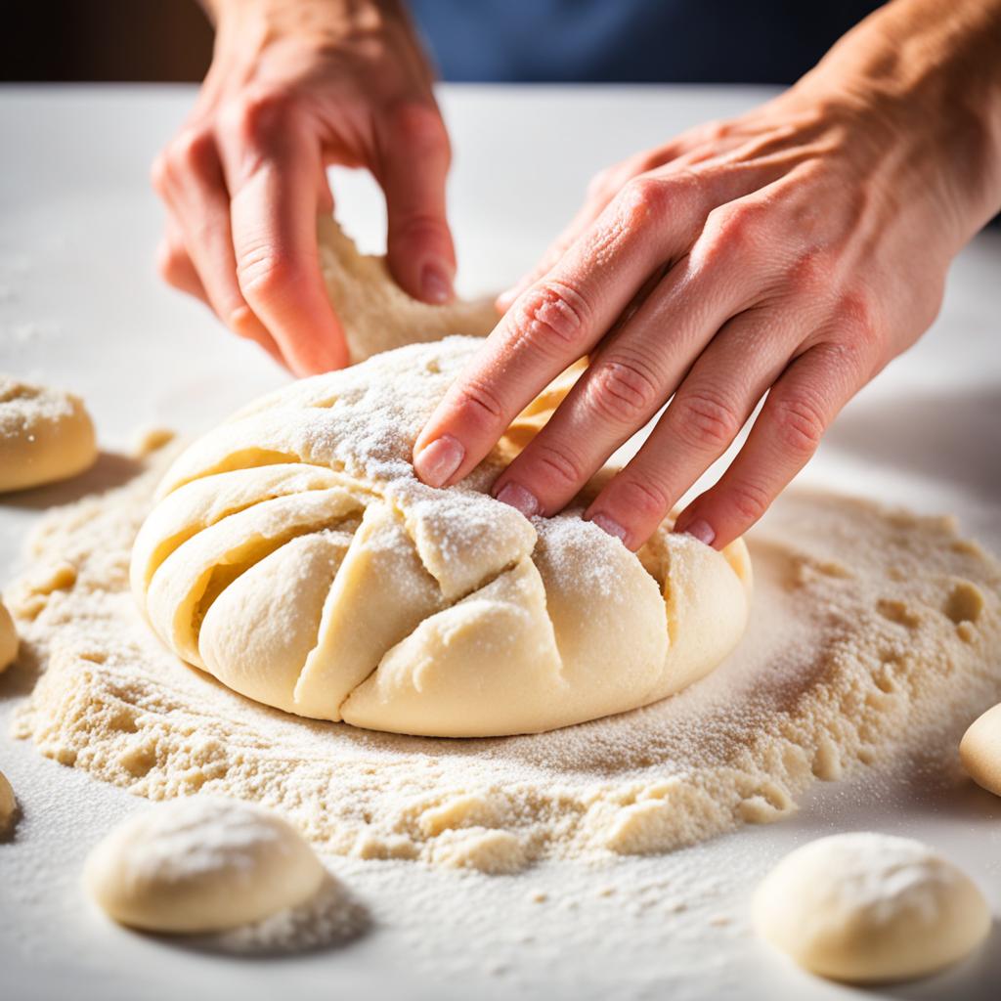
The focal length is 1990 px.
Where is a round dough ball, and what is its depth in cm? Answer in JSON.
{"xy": [416, 573], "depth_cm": 46.5}
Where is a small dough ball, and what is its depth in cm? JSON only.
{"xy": [200, 866], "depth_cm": 40.1}
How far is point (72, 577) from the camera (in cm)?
53.8
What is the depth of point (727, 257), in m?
0.494
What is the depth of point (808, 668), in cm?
50.0
